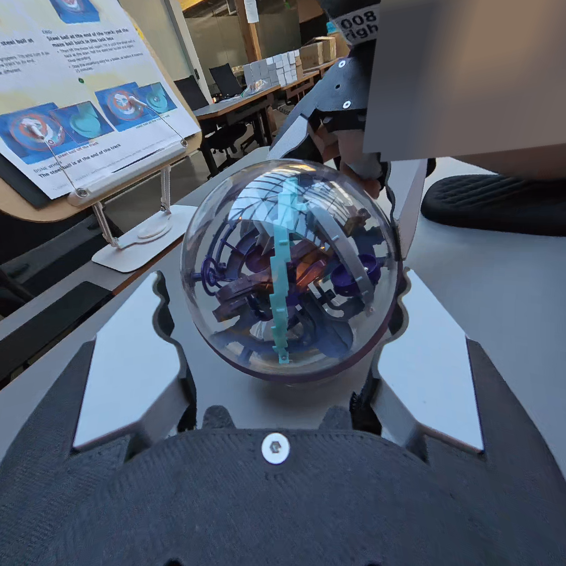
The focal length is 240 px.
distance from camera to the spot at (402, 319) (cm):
9.0
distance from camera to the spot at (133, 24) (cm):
39.0
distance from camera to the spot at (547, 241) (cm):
27.0
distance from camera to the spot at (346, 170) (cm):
23.5
